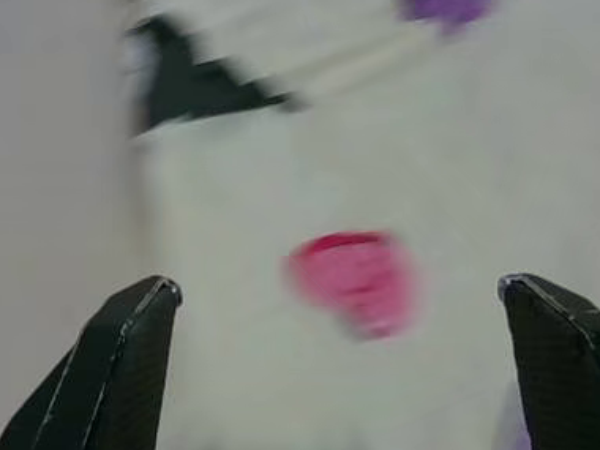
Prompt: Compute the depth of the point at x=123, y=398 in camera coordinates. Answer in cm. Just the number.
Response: 8.1

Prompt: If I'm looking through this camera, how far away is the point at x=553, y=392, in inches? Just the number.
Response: 3.6

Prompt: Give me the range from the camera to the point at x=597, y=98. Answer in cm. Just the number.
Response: 45.4

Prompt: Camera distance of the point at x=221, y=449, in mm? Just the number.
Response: 314

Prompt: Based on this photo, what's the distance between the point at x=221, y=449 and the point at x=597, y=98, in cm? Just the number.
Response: 34.4

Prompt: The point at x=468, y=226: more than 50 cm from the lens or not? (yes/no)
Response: No

